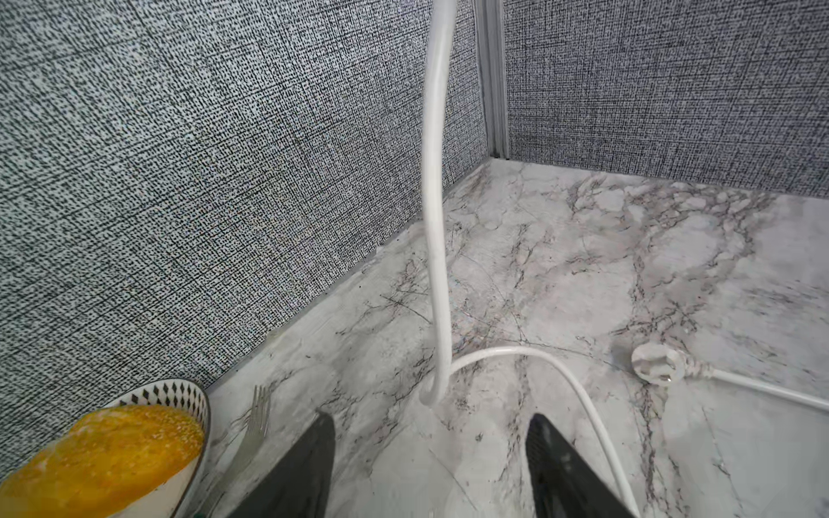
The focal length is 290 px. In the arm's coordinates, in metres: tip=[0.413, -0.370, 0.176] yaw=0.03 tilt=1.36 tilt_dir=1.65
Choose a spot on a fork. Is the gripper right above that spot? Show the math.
Fork: pixel (260, 407)
Where the gripper would land: below the picture
Offset right in the picture ≈ -0.217 m
Offset up in the picture ≈ 0.109 m
Picture right, in the arm's axes = (cos(yaw), sin(yaw)) = (cos(0.03), sin(0.03)) = (1.000, 0.030)
Picture up, in the arm's axes = (-sin(yaw), cos(yaw)) = (-0.030, 1.000)
Move = offset right × picture right + offset up × picture up = -0.217 × (1.000, 0.030) + 0.109 × (-0.030, 1.000) = (-0.220, 0.102) m
New position = tip + move = (0.413, -0.370) + (-0.220, 0.102) = (0.193, -0.268) m
Length of the move = √((-0.220)² + 0.102²) = 0.242 m
Lined up (within 0.02 m)? 0.242 ≥ 0.02, so no
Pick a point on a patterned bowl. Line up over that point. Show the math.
Patterned bowl: pixel (177, 393)
Where the gripper would land: below the picture
Offset right in the picture ≈ -0.305 m
Offset up in the picture ≈ 0.119 m
Picture right, in the arm's axes = (cos(yaw), sin(yaw)) = (cos(0.03), sin(0.03)) = (1.000, 0.030)
Picture up, in the arm's axes = (-sin(yaw), cos(yaw)) = (-0.030, 1.000)
Move = offset right × picture right + offset up × picture up = -0.305 × (1.000, 0.030) + 0.119 × (-0.030, 1.000) = (-0.309, 0.110) m
New position = tip + move = (0.413, -0.370) + (-0.309, 0.110) = (0.104, -0.260) m
Length of the move = √((-0.309)² + 0.110²) = 0.328 m
Lined up before moving (within 0.02 m)? 0.328 ≥ 0.02, so no
